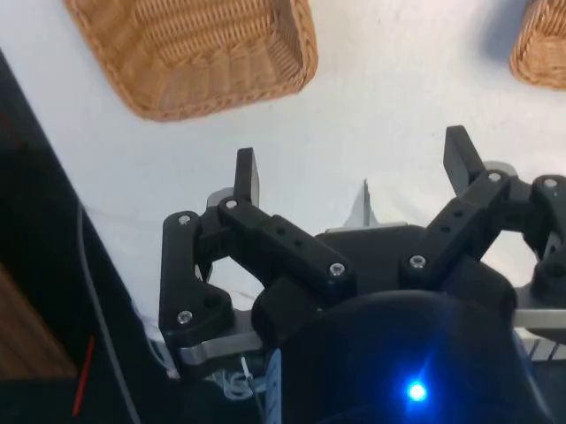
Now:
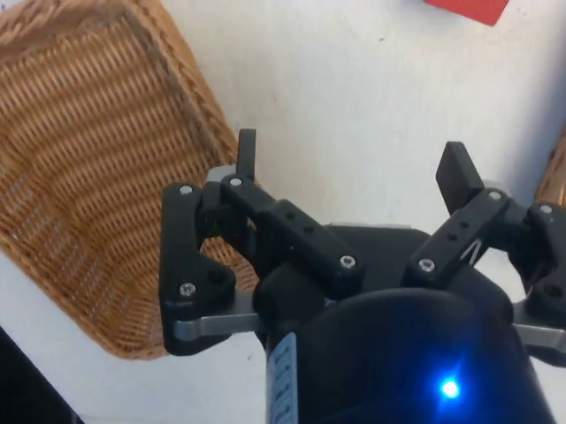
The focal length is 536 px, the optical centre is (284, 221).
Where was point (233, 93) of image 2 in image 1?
out of view
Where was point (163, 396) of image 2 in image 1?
[162, 187]
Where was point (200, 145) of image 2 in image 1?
out of view
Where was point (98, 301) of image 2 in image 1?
[123, 56]
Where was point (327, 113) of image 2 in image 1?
out of view
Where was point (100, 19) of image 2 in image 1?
out of view
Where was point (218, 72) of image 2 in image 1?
out of view
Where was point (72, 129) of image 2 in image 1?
out of view
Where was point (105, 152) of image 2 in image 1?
out of view
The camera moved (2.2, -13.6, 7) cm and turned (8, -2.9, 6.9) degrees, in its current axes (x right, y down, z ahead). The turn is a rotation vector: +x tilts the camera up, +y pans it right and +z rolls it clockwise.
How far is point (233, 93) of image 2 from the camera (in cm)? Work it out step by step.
Match in image 1: out of view, so can't triangulate
Estimated depth: about 39.9 cm
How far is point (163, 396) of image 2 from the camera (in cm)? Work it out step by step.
Match in image 1: (162, 187)
Lens distortion: small
Corrected for the turn = (162, 187) rotated by (-8, 2.9, -6.9) degrees = (191, 275)
Parallax in y = 275 - 396 = -121 px
Pixels from centre = 275 - 221 = 54 px
Depth = (focal length * move down - pixels from centre * move ahead) / parallax = (536 * (-13.6) - 54 * 7) / (-121) = (-7289.6 - 378) / (-121) = -7667.6 / (-121) = 63.4 cm
